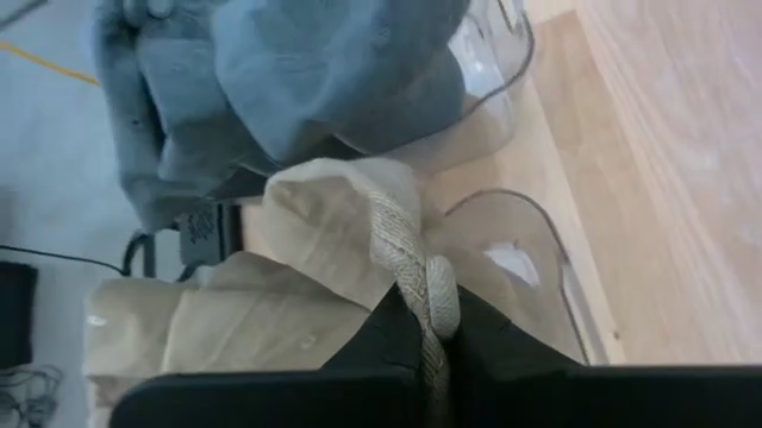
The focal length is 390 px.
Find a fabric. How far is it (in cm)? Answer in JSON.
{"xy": [247, 82], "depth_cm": 17.6}
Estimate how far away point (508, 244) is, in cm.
29.6
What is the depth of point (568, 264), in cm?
27.9
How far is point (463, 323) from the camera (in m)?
0.075
